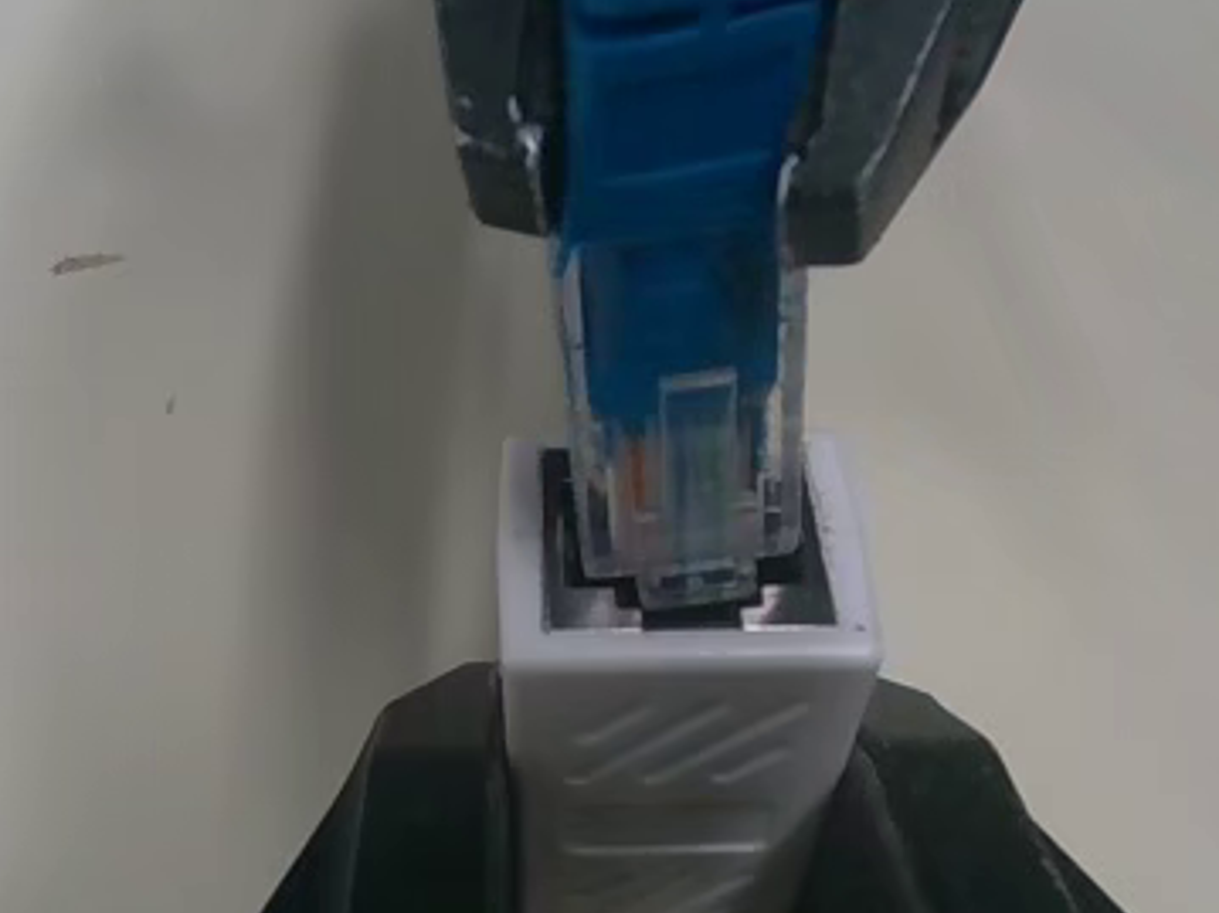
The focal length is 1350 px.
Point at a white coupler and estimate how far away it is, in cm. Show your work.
Location: (680, 728)
Edge pixels: (503, 696), (873, 687)
Apparent size = √((873 − 503)² + (696 − 687)²) = 370 px
Real size ≈ 2.1 cm
Distance = focal length × real size ÷ apparent size = 1350 × 2.1 ÷ 370 = 7.7 cm
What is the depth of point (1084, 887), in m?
0.069
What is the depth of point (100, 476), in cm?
12.3
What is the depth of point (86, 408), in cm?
12.8
